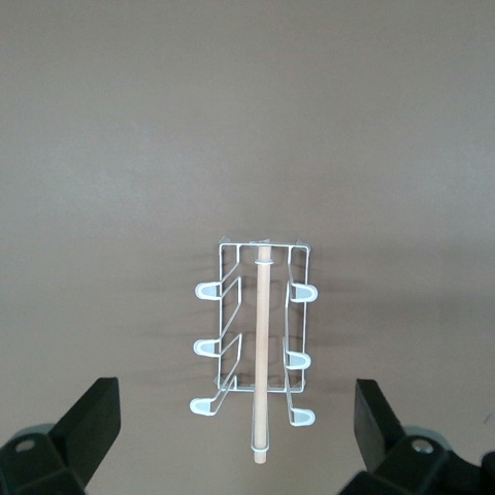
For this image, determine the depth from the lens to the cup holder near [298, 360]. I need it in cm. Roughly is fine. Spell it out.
Forty-six centimetres
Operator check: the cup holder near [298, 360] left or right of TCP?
Right
